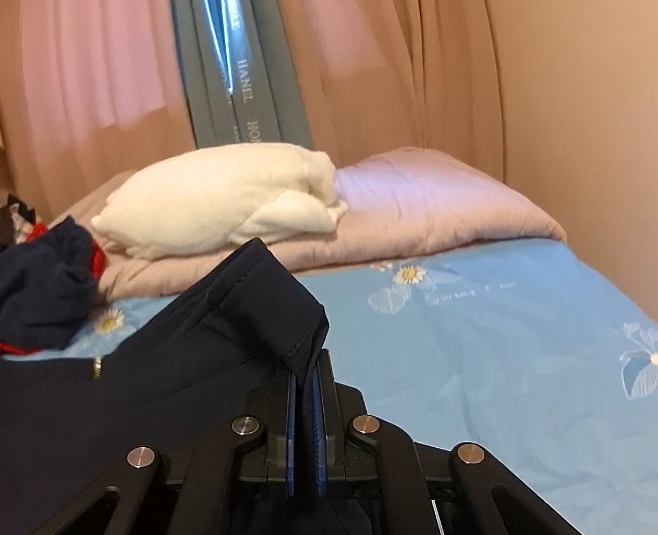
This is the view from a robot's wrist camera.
**Question:** Taking pixel (336, 448) as the closer one, how much farther is pixel (127, 28)?
**Answer:** 87.2 cm

**Question:** Give the depth of the blue sheet at (524, 346) relative to the camera.
**Answer:** 39.1 cm

**Question:** In terms of depth, which comes first from the camera: pixel (436, 414) or pixel (343, 404)?
**Answer:** pixel (343, 404)

**Question:** what depth is pixel (121, 199) at
**Answer:** 64.9 cm

